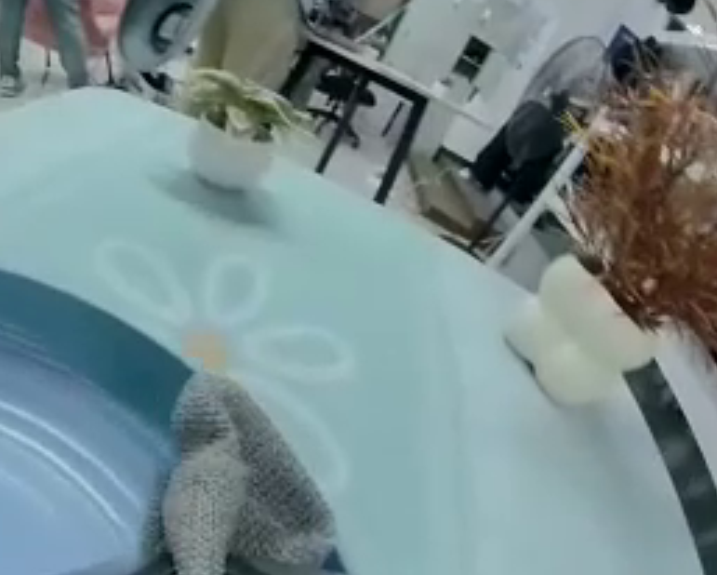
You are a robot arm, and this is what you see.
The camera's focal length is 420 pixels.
Distance from camera to the grey knitted cloth seen at (x=216, y=517): does it exceed 13 centimetres?
=> No.
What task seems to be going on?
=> Handling or wiping a blue dish
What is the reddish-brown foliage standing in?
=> The reddish-brown foliage is in a rounded, cream-coloured vase.
What distance separates pixel (x=32, y=76) from the camera? Don't use digits.
=> Two hundred four centimetres.
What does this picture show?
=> A tilted close view of a pale blue-green table with a flower design, holding a blue dish, grey knitted material at the dish's edge, a small potted plant and a cream vase of reddish-brown foliage, with a cluttered room behind.
So how far is pixel (x=302, y=431) from pixel (x=168, y=434)? Don't use digits.
=> Seven centimetres.
